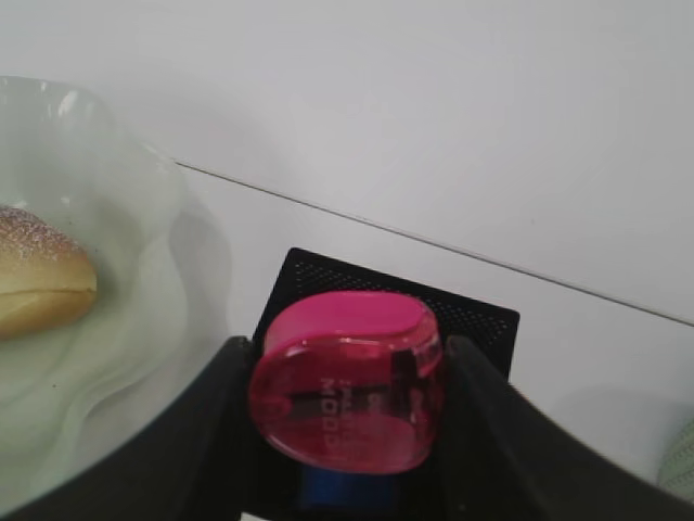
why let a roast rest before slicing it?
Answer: so it keeps more of its juices
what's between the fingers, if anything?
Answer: a shiny pink object with lettering on it
Between the bread at pixel x=38, y=283 and the spot at pixel x=346, y=373, which is nearer the lens?
Answer: the spot at pixel x=346, y=373
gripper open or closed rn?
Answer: closed on an object
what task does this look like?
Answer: pick and place, likely at the black mesh holder
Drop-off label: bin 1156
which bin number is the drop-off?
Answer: 1156
How far away from the viewer does the spot at x=126, y=164 sit, in cm?
Answer: 26.0cm
